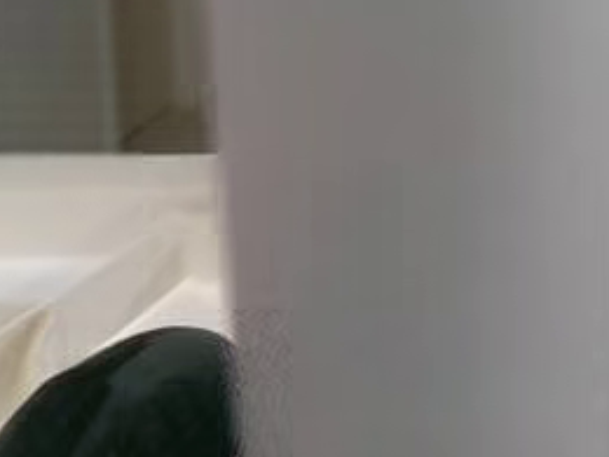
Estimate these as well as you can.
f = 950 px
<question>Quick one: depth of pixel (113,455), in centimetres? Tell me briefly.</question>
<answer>In this image, the depth of pixel (113,455) is roughly 7 cm.</answer>
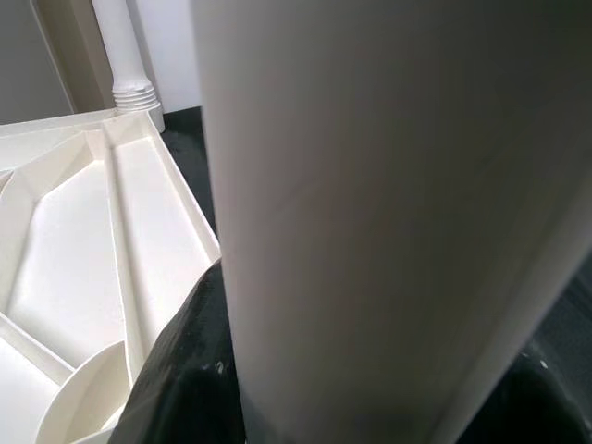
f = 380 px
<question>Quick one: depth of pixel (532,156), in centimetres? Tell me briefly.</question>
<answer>In this image, the depth of pixel (532,156) is roughly 5 cm.</answer>
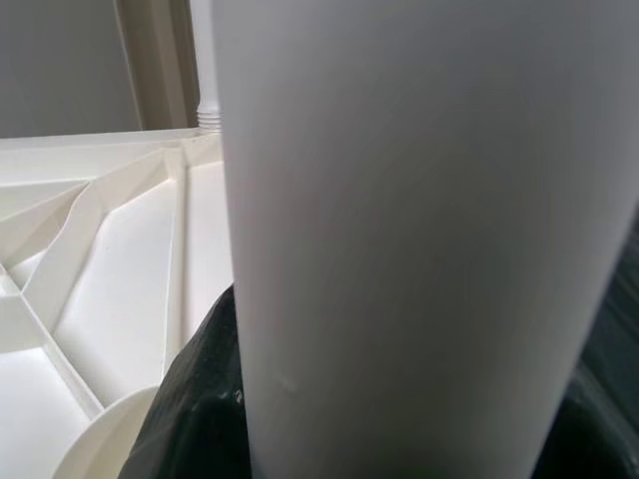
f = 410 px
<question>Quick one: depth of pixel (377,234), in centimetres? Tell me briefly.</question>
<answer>In this image, the depth of pixel (377,234) is roughly 5 cm.</answer>
